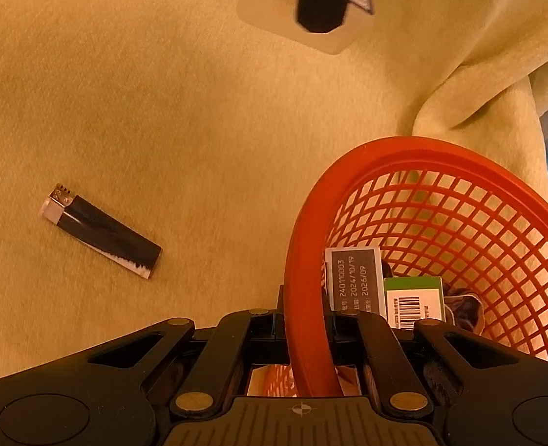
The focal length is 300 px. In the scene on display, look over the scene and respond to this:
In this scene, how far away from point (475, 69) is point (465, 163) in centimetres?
21.4

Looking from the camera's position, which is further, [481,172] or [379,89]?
[379,89]

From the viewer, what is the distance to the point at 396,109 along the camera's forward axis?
33.8 cm

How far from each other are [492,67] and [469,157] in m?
0.21

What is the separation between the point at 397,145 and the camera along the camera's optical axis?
0.15 m

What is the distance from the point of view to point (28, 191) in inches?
5.84

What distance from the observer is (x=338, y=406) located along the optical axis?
5.5 centimetres

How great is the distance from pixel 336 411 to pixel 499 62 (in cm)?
38.9

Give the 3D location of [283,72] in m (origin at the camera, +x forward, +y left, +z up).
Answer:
(0.256, -0.007, 0.136)

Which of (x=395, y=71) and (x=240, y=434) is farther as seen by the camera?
(x=395, y=71)

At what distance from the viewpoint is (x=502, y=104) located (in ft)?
0.90

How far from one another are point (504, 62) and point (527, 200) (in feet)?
0.69

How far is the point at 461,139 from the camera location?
12.80 inches

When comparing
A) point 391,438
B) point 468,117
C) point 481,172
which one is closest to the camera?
point 391,438

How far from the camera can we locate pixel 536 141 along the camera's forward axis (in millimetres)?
248

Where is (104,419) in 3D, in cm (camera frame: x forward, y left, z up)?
(4.7, 3.6, -4.1)

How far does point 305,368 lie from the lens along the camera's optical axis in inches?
3.40
